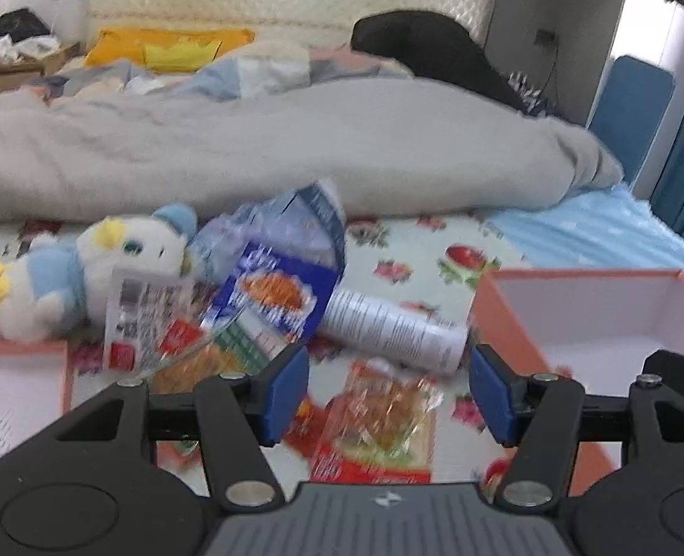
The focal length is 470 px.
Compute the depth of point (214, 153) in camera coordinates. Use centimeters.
It's roughly 71.9 centimeters from the lens.

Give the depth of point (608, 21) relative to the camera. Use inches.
Point (608, 21) sits about 63.5 inches away.

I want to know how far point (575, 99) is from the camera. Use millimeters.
Maybe 1902 millimeters.

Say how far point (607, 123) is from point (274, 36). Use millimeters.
The distance is about 1500 millimeters.

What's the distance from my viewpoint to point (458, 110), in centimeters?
It's about 96.0 centimeters away.

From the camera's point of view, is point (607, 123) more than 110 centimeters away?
Yes

